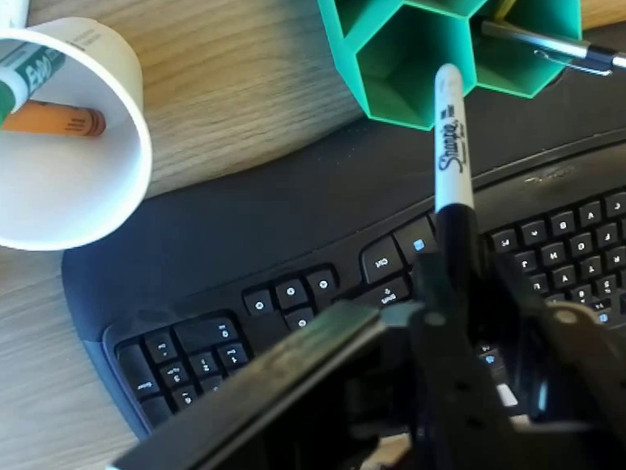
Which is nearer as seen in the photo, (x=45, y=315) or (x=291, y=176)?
(x=291, y=176)

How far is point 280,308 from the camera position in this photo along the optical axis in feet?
1.22

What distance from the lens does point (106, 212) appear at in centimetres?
26.2

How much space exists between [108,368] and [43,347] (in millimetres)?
61

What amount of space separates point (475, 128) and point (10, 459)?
0.41 m

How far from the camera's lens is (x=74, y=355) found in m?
0.42

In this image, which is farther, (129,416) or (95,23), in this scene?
(129,416)

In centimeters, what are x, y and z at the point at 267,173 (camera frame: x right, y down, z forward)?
(-2.7, -3.7, 36.0)

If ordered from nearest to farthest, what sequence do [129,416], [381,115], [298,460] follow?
1. [298,460]
2. [381,115]
3. [129,416]

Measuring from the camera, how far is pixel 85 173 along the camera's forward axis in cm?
29.8

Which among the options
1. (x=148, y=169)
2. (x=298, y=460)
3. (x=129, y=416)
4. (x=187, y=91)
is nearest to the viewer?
(x=298, y=460)

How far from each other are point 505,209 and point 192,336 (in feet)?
0.69

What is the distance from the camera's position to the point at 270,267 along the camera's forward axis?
0.36 metres

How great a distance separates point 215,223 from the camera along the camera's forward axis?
1.182 feet

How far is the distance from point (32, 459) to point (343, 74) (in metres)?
0.37

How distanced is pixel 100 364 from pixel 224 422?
31.4cm

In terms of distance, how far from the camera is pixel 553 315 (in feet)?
0.41

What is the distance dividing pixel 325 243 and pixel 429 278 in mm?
213

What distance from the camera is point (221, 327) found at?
1.220ft

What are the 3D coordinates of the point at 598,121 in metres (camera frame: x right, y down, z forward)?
(0.175, -0.070, 0.349)

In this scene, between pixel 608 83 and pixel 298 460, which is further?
pixel 608 83

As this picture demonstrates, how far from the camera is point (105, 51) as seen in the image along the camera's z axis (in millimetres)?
262

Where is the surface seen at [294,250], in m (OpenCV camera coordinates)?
(-0.011, 0.010, 0.362)
